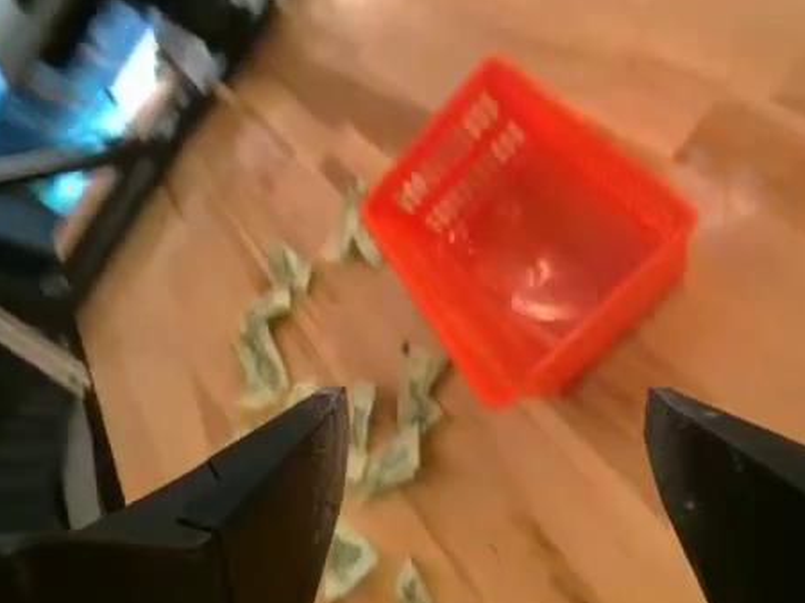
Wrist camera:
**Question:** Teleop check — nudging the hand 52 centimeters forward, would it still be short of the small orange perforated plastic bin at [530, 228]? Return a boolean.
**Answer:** false

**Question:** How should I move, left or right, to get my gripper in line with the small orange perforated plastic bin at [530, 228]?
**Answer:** right

